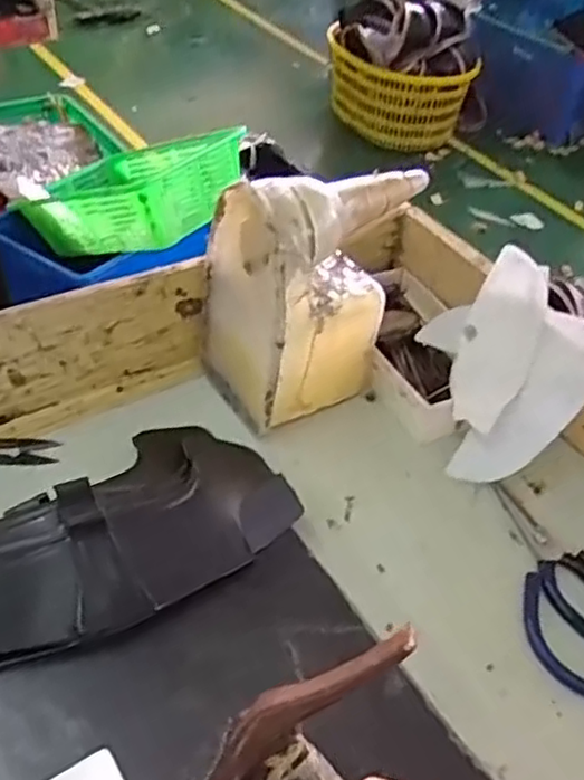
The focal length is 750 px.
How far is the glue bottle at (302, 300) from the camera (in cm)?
64.1
